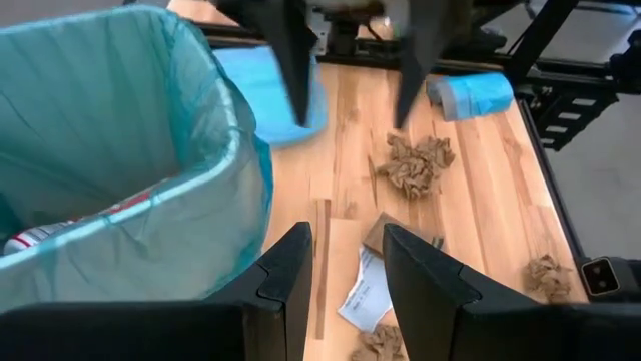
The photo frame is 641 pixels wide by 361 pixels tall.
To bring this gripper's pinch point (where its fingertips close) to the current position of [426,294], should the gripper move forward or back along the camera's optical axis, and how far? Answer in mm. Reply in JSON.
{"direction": "back", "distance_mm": 35}

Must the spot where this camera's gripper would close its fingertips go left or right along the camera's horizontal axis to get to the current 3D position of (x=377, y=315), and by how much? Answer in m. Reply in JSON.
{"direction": "right", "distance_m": 0.058}

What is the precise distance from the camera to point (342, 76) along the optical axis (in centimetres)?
65.6

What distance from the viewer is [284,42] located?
8.02 inches

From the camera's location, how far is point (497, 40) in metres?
0.689

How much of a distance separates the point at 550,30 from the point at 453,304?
2.367 ft

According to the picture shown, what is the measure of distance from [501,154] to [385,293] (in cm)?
33.6

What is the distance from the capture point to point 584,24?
250.2 centimetres

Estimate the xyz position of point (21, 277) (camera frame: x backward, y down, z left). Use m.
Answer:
(-0.149, 0.043, 0.140)

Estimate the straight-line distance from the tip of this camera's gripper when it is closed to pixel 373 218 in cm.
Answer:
38.4

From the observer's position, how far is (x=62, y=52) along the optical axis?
0.246 m

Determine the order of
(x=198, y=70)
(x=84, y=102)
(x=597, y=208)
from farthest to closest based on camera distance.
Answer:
(x=597, y=208), (x=84, y=102), (x=198, y=70)

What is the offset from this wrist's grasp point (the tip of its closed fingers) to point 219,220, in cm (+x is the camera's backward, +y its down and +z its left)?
(-9.1, 0.3, 7.4)

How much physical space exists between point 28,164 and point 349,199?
37.1 centimetres

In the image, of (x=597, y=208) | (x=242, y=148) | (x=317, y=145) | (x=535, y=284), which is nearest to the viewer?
(x=242, y=148)

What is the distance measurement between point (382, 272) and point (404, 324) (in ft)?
1.192

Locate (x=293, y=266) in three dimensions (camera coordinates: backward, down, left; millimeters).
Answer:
(-74, 19, 7)

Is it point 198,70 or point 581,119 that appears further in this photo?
point 581,119

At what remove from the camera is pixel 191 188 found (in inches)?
6.58

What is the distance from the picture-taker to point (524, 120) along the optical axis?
620 millimetres

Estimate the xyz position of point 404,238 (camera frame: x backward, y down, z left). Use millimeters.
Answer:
(-93, 15, -23)

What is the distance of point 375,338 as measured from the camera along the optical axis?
39.4 centimetres

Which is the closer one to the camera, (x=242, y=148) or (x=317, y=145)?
(x=242, y=148)

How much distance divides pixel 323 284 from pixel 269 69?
379 mm

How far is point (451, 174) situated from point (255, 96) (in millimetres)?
352

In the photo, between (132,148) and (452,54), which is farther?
(452,54)

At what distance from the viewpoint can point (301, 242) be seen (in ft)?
0.290
